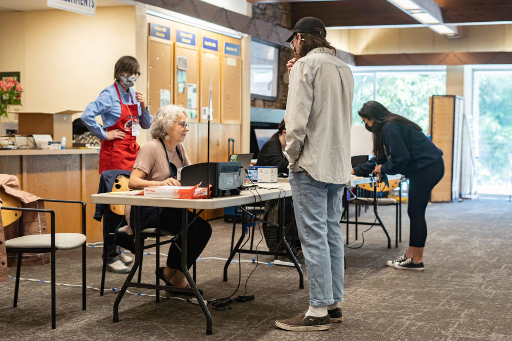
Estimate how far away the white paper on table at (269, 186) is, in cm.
378.3
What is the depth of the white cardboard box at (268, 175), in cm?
388.1
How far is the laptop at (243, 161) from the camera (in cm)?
362.3
